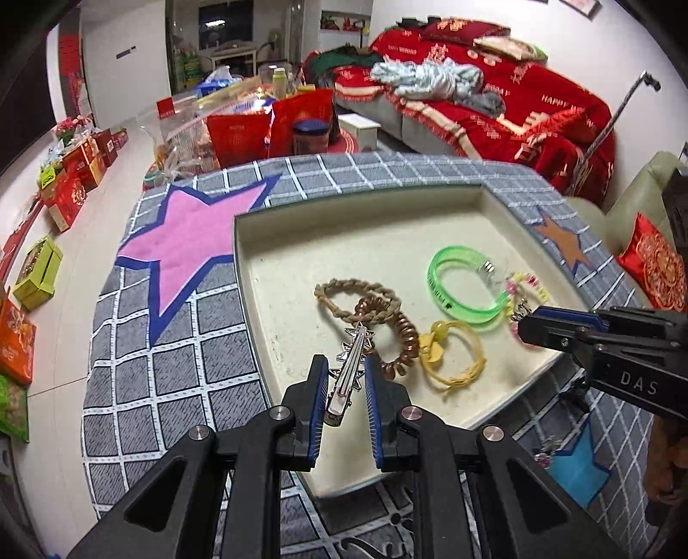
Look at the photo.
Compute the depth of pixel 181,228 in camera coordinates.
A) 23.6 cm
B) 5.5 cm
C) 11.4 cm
A)
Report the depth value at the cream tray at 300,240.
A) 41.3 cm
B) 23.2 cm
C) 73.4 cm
B)
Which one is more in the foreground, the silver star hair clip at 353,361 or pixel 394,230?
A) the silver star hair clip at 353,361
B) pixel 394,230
A)
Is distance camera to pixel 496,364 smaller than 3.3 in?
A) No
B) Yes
A)
